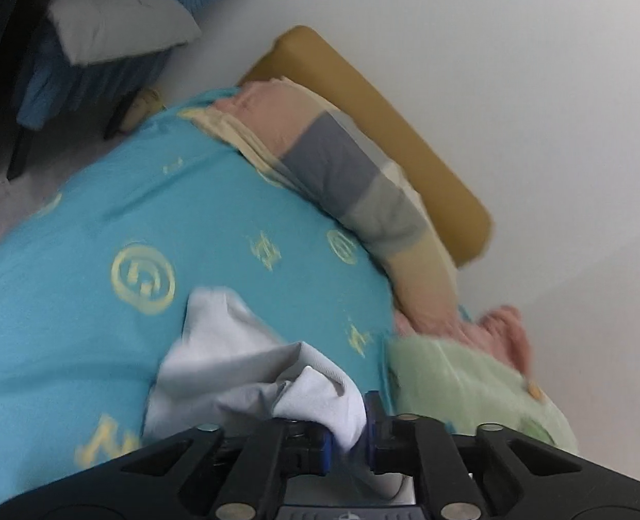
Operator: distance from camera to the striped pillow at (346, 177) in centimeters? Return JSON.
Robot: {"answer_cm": 71.2}
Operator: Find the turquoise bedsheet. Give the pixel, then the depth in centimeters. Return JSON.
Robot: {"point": [63, 259], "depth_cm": 30.9}
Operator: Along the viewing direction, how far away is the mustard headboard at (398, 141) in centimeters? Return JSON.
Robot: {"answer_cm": 97.8}
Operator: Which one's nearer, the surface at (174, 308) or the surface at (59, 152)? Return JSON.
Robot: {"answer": "surface at (174, 308)"}
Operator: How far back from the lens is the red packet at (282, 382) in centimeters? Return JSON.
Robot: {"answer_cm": null}
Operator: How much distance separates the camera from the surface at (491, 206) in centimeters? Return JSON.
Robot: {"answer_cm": 113.2}
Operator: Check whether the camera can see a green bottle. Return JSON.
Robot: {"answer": false}
